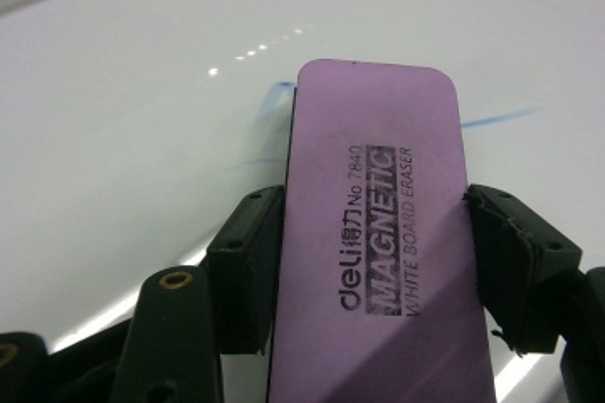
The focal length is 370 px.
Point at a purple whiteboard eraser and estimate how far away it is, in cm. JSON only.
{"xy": [382, 328], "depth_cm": 7.7}
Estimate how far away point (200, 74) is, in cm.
14.5
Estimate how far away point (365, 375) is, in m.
0.073
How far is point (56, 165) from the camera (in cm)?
12.4
